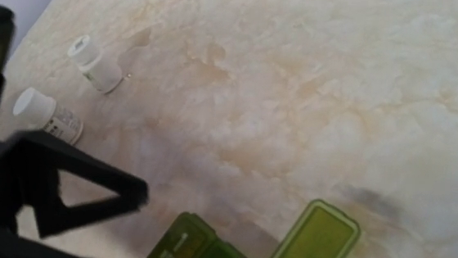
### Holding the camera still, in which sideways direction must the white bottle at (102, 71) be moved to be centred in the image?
right

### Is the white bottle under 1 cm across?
No

